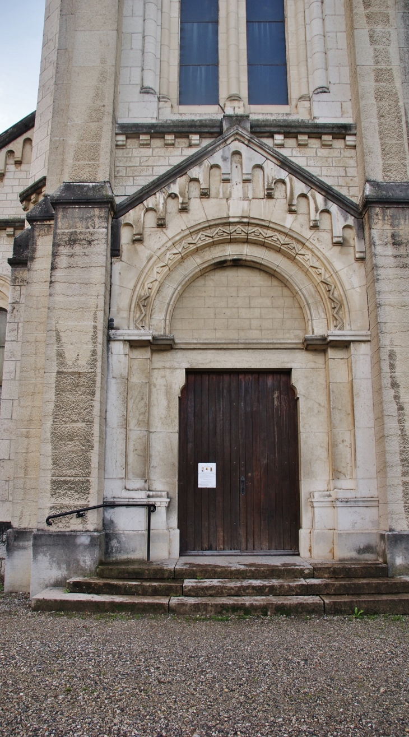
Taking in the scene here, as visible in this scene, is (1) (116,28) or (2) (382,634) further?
(1) (116,28)

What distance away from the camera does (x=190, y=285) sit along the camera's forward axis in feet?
24.4

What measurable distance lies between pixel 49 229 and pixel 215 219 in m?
2.42

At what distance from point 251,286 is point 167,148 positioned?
267 cm

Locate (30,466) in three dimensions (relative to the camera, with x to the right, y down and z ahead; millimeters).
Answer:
(-2313, 1296, 6602)

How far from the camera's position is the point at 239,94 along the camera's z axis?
8.31 m

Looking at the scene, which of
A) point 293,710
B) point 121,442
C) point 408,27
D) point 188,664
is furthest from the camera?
point 408,27

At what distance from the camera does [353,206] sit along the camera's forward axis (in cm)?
718

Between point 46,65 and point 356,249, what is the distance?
6.17m

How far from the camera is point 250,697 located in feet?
11.6

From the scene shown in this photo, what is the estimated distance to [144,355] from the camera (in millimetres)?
6953

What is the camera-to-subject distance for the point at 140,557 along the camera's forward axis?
20.7 ft

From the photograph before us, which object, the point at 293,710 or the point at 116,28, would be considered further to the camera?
the point at 116,28

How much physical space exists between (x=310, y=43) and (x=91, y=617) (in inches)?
361

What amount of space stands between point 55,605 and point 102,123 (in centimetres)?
649

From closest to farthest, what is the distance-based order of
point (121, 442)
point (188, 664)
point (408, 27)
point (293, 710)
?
point (293, 710) < point (188, 664) < point (121, 442) < point (408, 27)

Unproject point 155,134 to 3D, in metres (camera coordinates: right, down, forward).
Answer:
(-0.78, -3.70, 7.86)

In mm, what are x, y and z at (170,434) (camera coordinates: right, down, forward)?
(-471, 911, 6902)

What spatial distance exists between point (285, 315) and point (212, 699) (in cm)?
505

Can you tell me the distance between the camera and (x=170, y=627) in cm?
487

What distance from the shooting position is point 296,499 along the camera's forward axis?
695cm

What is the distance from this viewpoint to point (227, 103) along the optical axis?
8305mm

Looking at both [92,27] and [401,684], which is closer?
[401,684]
